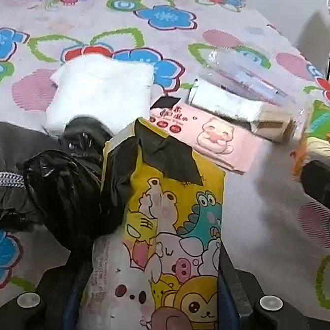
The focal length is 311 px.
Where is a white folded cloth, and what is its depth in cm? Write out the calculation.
Pixel: (98, 92)
Opposite edges: (55, 91), (150, 104)
Size in the image = √((150 - 55)² + (104 - 91)²) = 96 px
Actual size ≈ 7.0 cm
Distance = focal length · actual size / size in the image = 311 · 7.0 / 96 = 22.7 cm
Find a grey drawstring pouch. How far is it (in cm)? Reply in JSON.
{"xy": [2, 158], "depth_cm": 15.1}
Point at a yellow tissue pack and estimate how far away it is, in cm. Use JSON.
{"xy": [169, 238], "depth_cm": 9.4}
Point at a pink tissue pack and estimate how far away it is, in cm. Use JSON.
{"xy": [208, 138], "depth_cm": 21.9}
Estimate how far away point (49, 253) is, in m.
0.161
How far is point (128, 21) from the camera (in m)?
0.359
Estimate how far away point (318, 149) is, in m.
0.146
